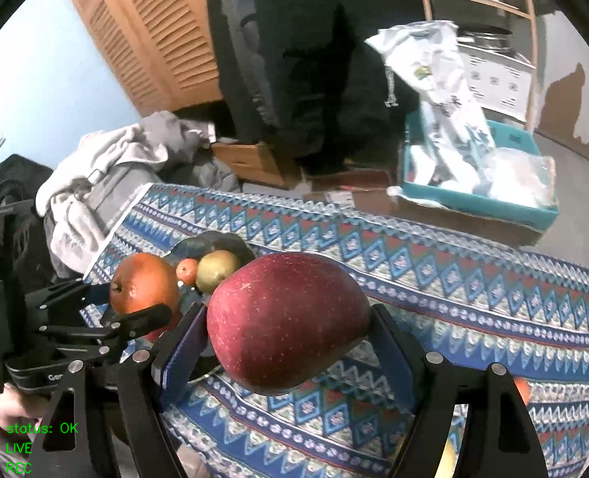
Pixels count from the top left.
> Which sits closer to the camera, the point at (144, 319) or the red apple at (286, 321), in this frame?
The red apple at (286, 321).
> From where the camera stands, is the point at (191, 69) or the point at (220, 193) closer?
The point at (220, 193).
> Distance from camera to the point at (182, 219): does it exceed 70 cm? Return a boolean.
False
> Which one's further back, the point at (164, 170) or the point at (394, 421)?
The point at (164, 170).
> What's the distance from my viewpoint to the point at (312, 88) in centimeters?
Around 45.0 cm.
